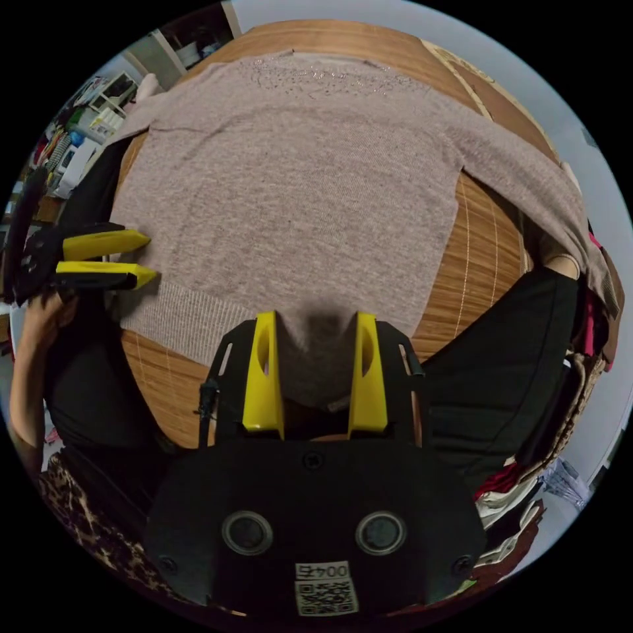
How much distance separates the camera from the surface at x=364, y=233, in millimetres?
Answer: Roughly 161 millimetres from the viewpoint.
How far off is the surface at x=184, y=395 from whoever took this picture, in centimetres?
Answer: The depth is 19.8 centimetres.
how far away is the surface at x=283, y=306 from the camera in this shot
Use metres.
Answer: Maybe 0.174 metres.
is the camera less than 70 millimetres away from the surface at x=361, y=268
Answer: no
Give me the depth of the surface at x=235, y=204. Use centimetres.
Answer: The surface at x=235, y=204 sits about 15.9 centimetres away.
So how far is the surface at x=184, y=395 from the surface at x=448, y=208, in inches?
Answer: approx 15.6 inches
